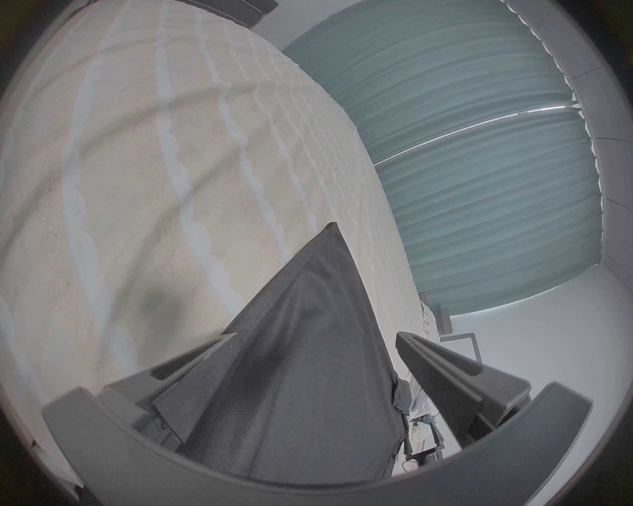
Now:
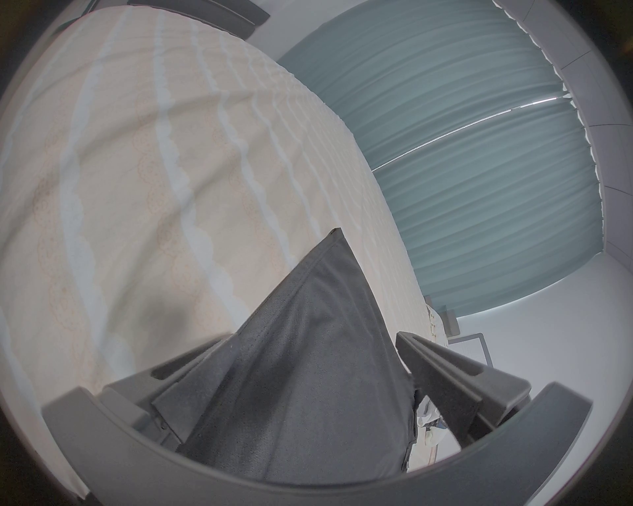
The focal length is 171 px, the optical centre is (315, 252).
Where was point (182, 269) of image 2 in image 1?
[181, 262]
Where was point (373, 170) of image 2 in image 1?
[374, 164]
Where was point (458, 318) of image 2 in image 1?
[451, 317]
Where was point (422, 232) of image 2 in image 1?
[420, 229]
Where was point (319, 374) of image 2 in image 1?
[309, 365]
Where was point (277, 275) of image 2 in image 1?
[272, 269]
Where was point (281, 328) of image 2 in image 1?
[274, 320]
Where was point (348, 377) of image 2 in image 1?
[337, 368]
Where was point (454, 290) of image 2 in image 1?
[448, 289]
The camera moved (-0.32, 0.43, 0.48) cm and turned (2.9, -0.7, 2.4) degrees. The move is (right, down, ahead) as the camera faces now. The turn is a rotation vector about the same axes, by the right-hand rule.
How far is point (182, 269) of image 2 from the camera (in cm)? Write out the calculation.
Match in image 1: (181, 262)
Lens distortion: too large to triangulate
Depth: about 8.6 cm
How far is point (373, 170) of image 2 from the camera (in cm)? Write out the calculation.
Match in image 1: (374, 164)
Lens distortion: too large to triangulate
Depth: about 133.3 cm
